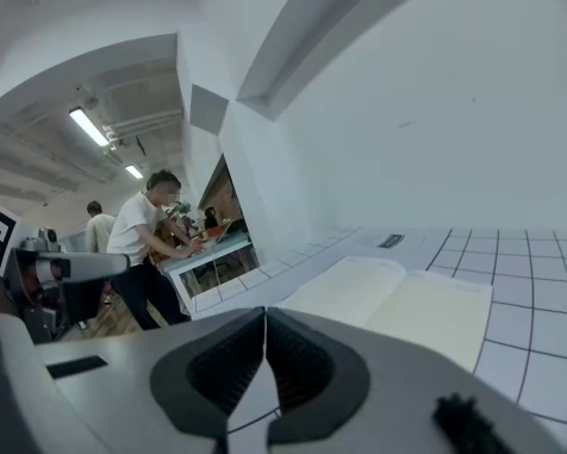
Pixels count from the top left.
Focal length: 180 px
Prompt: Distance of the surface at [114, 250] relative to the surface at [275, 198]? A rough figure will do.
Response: 4 feet

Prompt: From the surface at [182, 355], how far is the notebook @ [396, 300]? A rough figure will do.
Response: 1 foot

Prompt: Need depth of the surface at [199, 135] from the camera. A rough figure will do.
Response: 6 feet

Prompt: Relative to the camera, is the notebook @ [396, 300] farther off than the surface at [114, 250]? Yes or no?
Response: No

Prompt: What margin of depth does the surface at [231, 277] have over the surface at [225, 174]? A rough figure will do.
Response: 2 feet

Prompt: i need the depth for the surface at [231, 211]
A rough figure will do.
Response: 7 feet

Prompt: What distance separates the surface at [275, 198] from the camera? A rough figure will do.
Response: 3 feet

